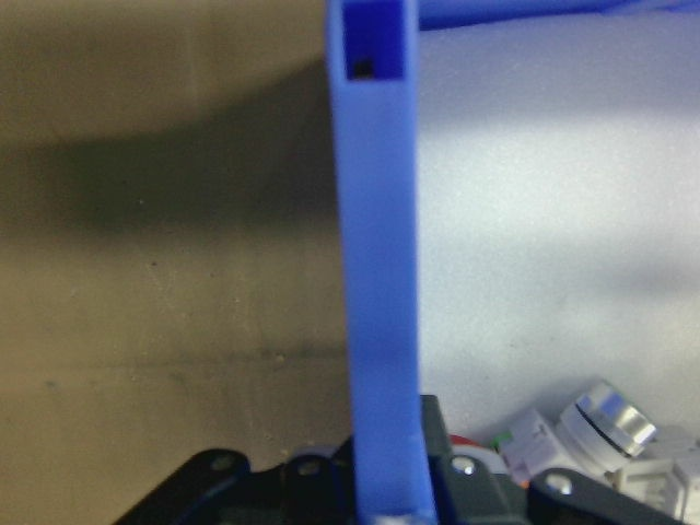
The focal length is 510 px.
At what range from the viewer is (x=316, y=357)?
23.4cm

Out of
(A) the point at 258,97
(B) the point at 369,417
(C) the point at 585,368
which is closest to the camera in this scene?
(B) the point at 369,417

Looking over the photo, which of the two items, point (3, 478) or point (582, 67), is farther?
point (3, 478)

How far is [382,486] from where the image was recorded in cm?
10.1

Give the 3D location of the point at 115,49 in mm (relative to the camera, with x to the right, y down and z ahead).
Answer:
(-89, -80, 188)

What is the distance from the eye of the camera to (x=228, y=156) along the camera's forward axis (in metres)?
0.203

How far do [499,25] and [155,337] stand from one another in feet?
0.633

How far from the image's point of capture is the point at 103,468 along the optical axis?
24.8cm

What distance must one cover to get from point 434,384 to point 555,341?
6.0cm

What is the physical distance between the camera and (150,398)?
0.237m

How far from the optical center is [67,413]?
0.776 ft

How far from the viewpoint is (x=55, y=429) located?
23.9 cm

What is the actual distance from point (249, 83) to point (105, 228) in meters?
0.084

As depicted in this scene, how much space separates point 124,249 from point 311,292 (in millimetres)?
81

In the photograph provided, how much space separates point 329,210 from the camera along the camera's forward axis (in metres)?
0.212

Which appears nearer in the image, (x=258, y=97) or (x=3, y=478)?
(x=258, y=97)

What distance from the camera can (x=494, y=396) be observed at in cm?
24.5

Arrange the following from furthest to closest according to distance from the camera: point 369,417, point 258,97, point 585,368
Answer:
point 585,368 → point 258,97 → point 369,417

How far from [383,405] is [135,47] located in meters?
0.165

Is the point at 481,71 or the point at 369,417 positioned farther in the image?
the point at 481,71

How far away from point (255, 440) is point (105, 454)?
0.239ft

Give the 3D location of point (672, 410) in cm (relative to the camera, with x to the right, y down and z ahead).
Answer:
(15.9, 7.4, 25.2)

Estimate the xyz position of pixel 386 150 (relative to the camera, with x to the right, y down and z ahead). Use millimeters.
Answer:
(5, -18, 82)
